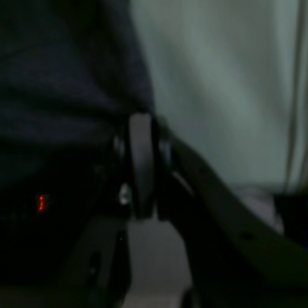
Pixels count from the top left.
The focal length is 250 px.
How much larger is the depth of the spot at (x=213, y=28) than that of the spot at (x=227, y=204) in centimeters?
approximately 8.5 cm
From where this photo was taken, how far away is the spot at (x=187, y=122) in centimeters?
approximately 15.8 cm
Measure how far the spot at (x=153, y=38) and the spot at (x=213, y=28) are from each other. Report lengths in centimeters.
approximately 3.8 cm
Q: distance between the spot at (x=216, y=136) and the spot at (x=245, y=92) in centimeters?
approximately 3.3 cm
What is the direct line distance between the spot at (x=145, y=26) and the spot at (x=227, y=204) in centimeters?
approximately 13.1 cm
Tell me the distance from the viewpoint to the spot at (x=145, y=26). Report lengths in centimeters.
approximately 15.5 cm
